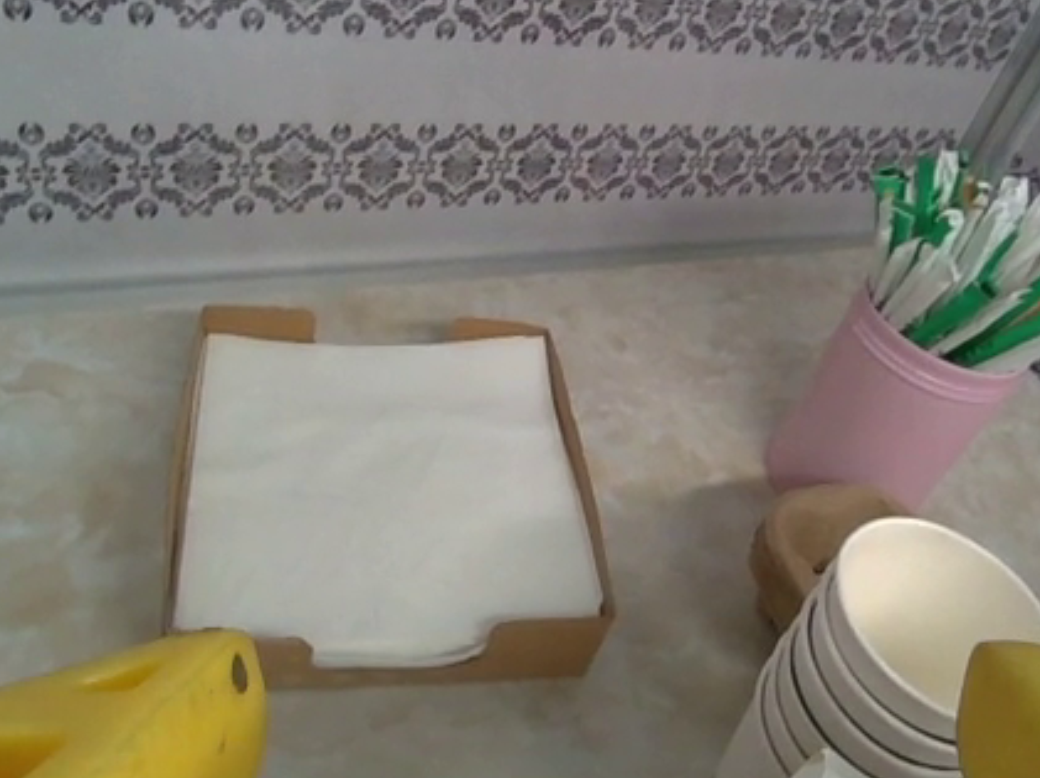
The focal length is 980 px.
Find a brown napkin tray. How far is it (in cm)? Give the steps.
Location: (389, 495)
Opposite edges: (168, 494), (597, 509)
Size in pixels = sqrt((597 - 168)^2 + (509 - 494)^2) = 429 px
True size: about 21.7 cm
Depth = focal length * true size / size in pixels = 980 * 21.7 / 429 = 49.6 cm
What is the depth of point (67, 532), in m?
0.488
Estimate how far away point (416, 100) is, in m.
0.650
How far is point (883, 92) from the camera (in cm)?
83.9
